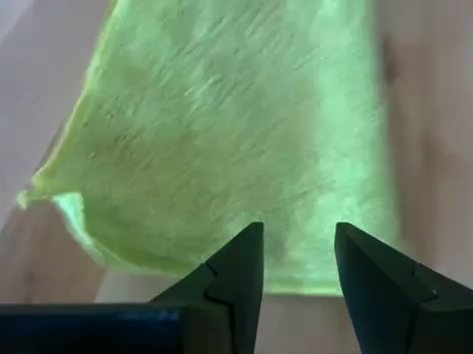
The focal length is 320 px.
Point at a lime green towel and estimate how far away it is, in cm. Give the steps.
Pixel: (225, 134)
Edges: (55, 147), (386, 147)
Span in the image = 386 - 55 = 331 px
True span: about 16.1 cm
Distance = focal length * true span / span in the image = 320 * 16.1 / 331 = 15.6 cm
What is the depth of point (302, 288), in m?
0.138
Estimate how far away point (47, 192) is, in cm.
13.3
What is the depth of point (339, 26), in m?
0.197
